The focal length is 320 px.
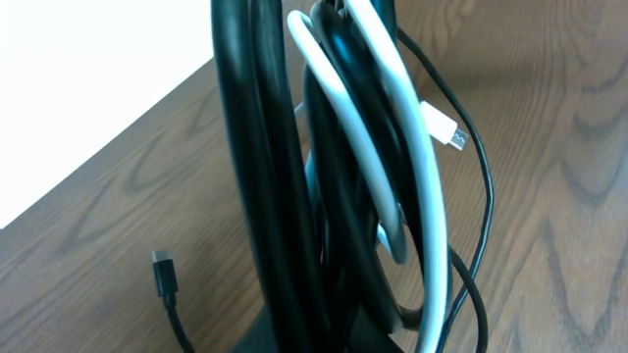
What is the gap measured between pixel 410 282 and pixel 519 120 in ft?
0.829

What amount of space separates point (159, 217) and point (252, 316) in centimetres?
16.8

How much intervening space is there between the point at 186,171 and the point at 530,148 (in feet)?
1.354

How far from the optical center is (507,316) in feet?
0.864

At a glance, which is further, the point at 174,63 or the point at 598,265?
the point at 174,63

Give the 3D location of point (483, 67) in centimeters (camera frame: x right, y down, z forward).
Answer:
(23.9, -15.8, 45.4)

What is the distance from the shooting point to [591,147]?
351 millimetres

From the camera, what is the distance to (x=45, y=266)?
1.139 feet

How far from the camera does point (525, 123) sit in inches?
15.08

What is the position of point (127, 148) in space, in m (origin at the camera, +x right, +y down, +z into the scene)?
(-0.266, -0.040, 0.445)

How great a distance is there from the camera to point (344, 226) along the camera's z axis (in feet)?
0.236

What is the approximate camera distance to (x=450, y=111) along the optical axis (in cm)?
40.9

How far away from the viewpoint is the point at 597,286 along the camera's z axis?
26.8 centimetres

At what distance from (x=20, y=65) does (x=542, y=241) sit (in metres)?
0.566

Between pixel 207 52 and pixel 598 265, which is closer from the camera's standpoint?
pixel 598 265

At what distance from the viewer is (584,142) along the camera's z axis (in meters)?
0.356

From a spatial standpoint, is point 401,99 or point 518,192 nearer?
point 401,99
